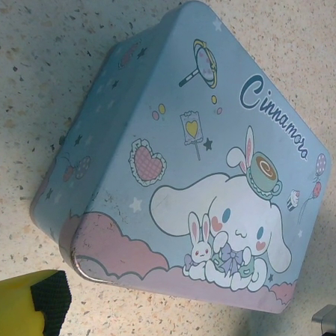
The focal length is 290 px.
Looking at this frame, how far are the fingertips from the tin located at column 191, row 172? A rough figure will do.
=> 2 in.
